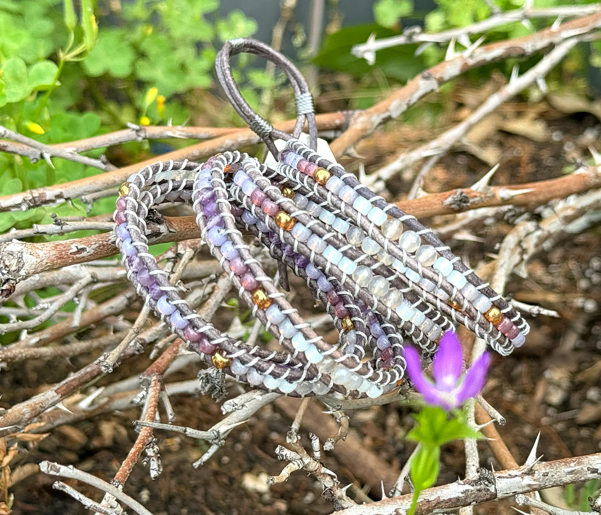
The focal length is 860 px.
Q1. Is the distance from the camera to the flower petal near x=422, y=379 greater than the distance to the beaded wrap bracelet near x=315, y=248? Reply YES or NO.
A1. NO

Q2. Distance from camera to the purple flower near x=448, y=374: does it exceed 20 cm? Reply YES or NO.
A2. NO

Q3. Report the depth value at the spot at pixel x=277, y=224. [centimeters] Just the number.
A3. 19.6

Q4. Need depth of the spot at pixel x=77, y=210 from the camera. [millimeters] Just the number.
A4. 262

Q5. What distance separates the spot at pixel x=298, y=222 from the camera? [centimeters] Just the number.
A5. 19.7

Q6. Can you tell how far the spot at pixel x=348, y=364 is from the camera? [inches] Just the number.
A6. 7.5

